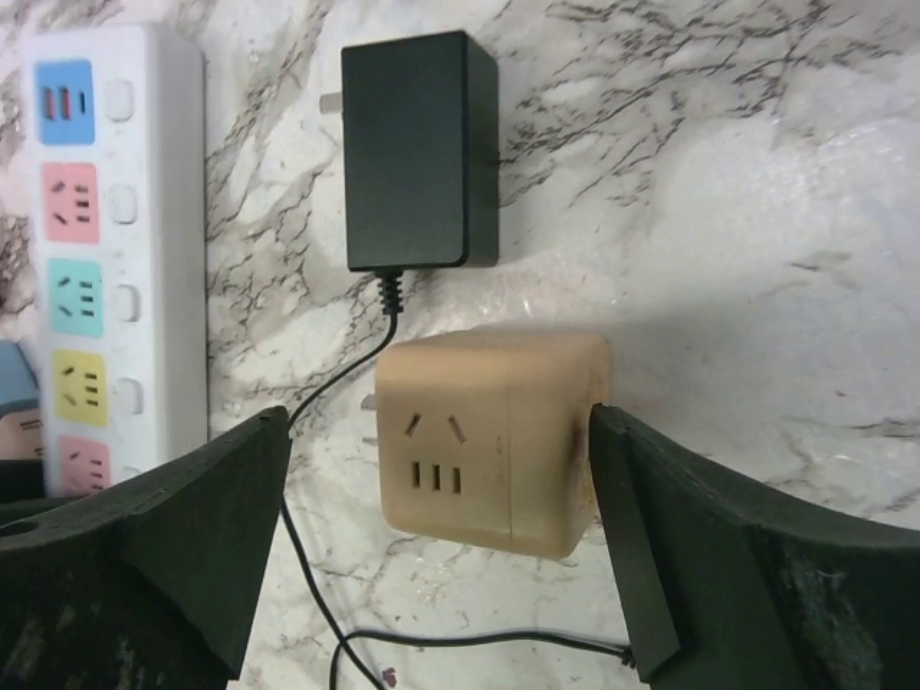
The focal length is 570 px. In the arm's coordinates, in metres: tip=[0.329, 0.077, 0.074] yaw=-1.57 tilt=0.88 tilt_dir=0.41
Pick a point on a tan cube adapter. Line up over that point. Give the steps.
Tan cube adapter: pixel (483, 410)
Where the gripper would land: (448, 420)
Gap right in the picture ≈ 0.010 m
Gap up in the picture ≈ 0.003 m
Picture right, in the arm's axes = (cos(yaw), sin(yaw)) = (cos(-1.57), sin(-1.57)) = (0.001, -1.000)
Picture up, in the arm's axes = (-sin(yaw), cos(yaw)) = (1.000, 0.001)
Move = gap right · picture right + gap up · picture up = 0.010 · (0.001, -1.000) + 0.003 · (1.000, 0.001) = (0.003, -0.010) m
Target = tip + move = (0.329, 0.077) + (0.003, -0.010) = (0.332, 0.067) m
Distance to move = √(0.003² + (-0.010)²) = 0.010 m
Lined up to begin with (within 0.02 m)? 0.010 < 0.02, so yes
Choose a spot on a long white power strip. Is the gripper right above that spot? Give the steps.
Long white power strip: pixel (112, 94)
Where the gripper would land: (448, 420)
Gap right in the picture ≈ -0.167 m
Gap up in the picture ≈ 0.120 m
Picture right, in the arm's axes = (cos(yaw), sin(yaw)) = (cos(-1.57), sin(-1.57)) = (0.001, -1.000)
Picture up, in the arm's axes = (-sin(yaw), cos(yaw)) = (1.000, 0.001)
Move = gap right · picture right + gap up · picture up = -0.167 · (0.001, -1.000) + 0.120 · (1.000, 0.001) = (0.120, 0.167) m
Target = tip + move = (0.329, 0.077) + (0.120, 0.167) = (0.449, 0.244) m
Distance to move = √(0.120² + 0.167²) = 0.206 m
Lined up (within 0.02 m)? 0.206 ≥ 0.02, so no
